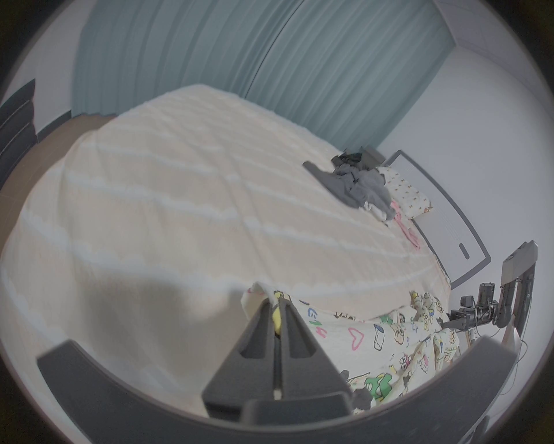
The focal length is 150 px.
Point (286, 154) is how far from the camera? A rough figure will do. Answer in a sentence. The distance between the lens and point (286, 154) is 40cm.
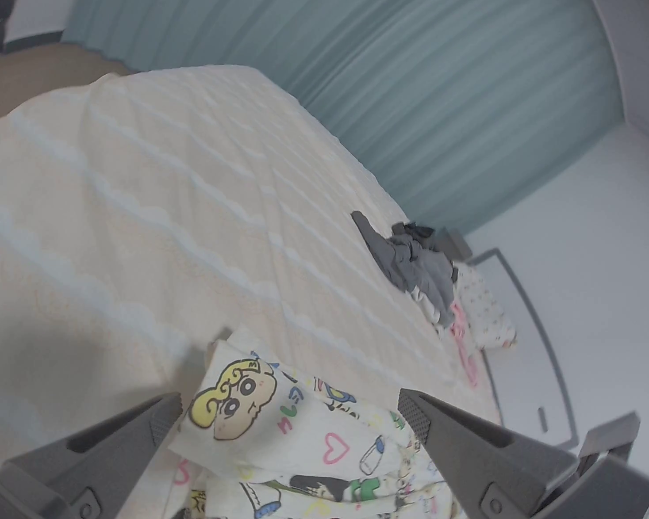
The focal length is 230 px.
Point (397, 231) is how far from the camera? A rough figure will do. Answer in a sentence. The distance between the lens and point (397, 231) is 76cm.
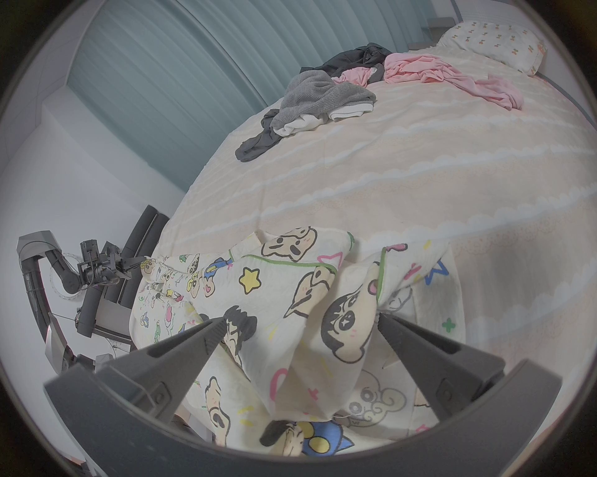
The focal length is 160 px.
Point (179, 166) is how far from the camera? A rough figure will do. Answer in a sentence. The distance between the lens and point (179, 166) is 164cm.
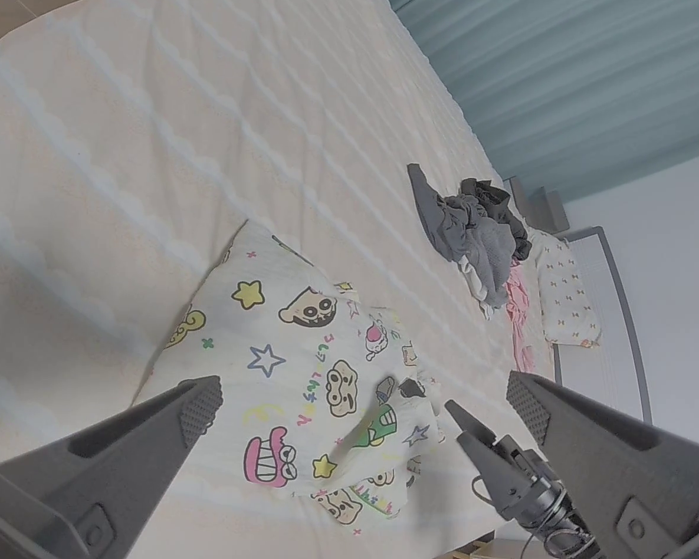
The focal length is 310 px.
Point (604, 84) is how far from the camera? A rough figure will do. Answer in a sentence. The distance between the lens and point (604, 84) is 106cm.
